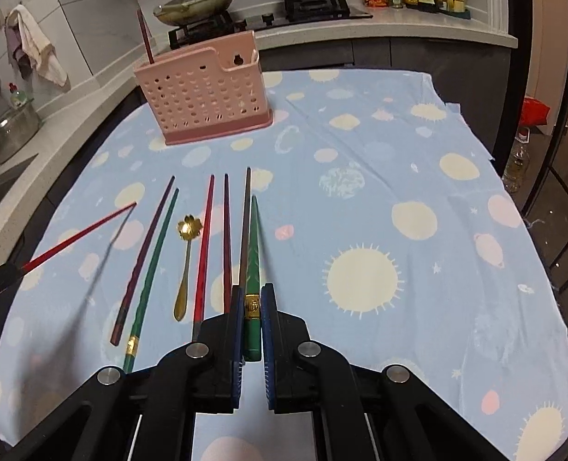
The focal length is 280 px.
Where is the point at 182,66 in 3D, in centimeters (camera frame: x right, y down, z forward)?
(-13.7, -23.0, 33.3)

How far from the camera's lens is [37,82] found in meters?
0.64

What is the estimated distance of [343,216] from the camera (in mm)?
281

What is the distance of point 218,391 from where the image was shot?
61 millimetres

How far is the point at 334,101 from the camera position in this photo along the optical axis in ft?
1.46

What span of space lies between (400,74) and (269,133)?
317 mm

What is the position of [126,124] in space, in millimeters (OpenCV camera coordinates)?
(-361, -249, 558)

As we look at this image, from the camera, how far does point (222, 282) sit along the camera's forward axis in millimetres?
254

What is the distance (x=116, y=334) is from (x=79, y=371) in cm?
6.1

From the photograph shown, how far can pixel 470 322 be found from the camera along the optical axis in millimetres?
189

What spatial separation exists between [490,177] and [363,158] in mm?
171

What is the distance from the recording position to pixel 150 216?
13.02 inches

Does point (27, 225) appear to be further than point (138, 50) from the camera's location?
No

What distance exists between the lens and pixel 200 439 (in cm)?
16.4

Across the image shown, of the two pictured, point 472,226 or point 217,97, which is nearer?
point 472,226

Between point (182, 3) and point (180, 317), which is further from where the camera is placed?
point (182, 3)

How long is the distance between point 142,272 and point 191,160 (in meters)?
0.19

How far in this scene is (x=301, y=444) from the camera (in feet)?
0.51

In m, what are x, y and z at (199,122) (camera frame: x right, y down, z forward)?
(-0.128, -0.169, 0.409)

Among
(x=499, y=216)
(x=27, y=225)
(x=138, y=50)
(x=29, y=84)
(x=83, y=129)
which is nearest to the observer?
(x=499, y=216)

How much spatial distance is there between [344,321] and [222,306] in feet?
0.34

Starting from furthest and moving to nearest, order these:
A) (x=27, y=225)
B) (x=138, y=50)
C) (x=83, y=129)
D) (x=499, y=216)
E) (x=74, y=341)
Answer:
(x=138, y=50) > (x=83, y=129) > (x=27, y=225) > (x=499, y=216) > (x=74, y=341)

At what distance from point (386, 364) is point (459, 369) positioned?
0.06m
